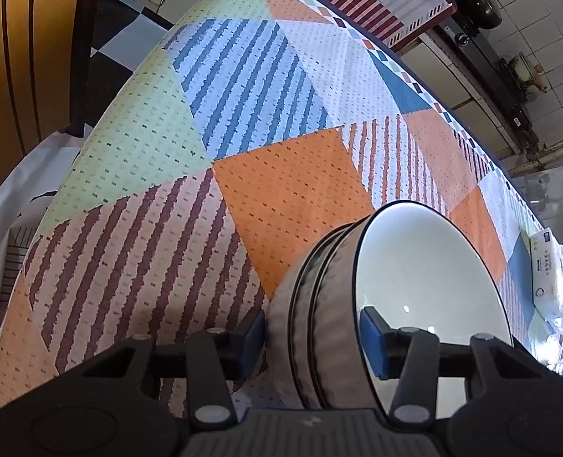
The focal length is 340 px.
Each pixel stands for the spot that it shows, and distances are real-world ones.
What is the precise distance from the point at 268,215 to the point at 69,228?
12.0cm

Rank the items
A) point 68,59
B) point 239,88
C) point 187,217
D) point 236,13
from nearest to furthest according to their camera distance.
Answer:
point 187,217, point 239,88, point 236,13, point 68,59

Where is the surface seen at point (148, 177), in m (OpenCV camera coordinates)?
(-0.074, -0.029, 0.178)

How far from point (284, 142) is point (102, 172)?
0.421ft

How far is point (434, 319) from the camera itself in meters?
0.163

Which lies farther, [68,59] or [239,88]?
[68,59]

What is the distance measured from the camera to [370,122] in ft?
1.010

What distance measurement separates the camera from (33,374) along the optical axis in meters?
0.116

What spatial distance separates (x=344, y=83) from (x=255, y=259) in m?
0.204

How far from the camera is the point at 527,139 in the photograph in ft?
3.789

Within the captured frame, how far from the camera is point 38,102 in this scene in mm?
310

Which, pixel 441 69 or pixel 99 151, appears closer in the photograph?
pixel 99 151

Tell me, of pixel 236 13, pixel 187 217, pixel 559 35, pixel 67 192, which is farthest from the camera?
pixel 559 35

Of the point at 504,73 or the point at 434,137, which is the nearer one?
the point at 434,137

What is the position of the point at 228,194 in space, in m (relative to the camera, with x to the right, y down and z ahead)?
(-0.032, -0.020, 0.203)

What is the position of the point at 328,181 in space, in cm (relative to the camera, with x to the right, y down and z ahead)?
(3.5, -3.6, 25.2)

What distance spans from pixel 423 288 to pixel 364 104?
0.707 feet

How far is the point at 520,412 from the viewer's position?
48 mm

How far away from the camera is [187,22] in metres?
0.228

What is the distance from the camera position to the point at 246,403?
0.555 ft

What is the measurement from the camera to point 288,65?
10.61 inches

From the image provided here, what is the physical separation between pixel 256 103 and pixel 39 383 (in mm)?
223

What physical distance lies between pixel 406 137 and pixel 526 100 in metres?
1.358
